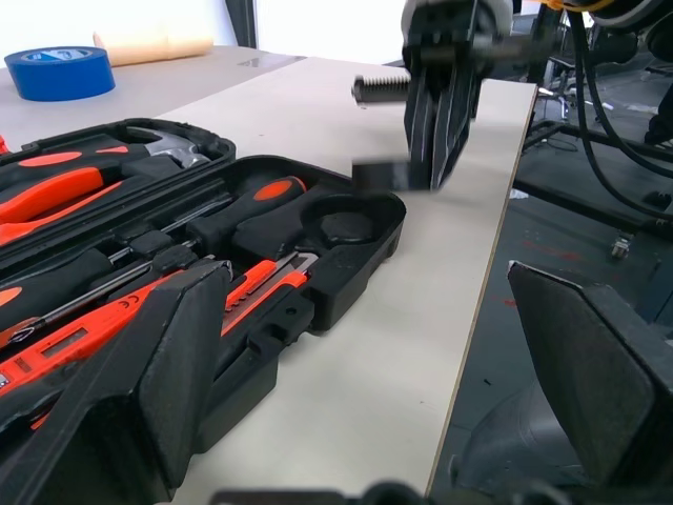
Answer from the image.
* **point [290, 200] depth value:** 271 millimetres
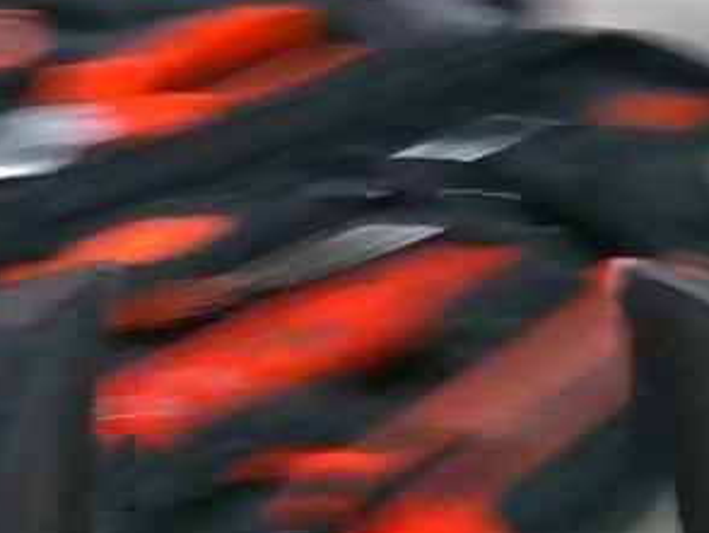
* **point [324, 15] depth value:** 312 millimetres
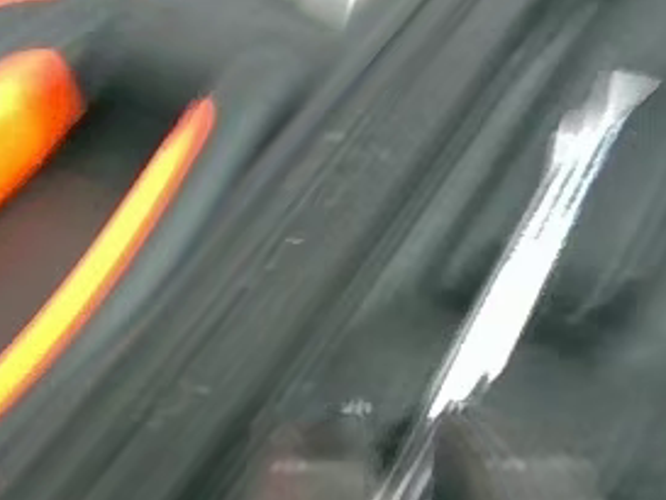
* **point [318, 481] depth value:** 79 millimetres
